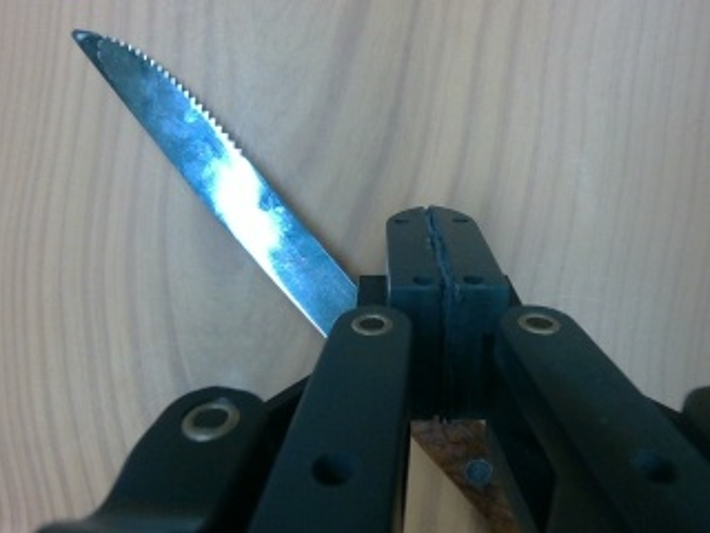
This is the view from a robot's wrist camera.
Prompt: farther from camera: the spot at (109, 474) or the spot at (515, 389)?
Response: the spot at (109, 474)

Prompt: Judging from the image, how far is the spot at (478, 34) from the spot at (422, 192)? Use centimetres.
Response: about 4.0 centimetres

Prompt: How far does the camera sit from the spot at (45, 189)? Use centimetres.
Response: about 13.3 centimetres

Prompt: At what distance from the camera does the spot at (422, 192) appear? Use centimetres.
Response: about 11.7 centimetres

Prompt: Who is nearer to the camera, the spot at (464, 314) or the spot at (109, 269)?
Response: the spot at (464, 314)

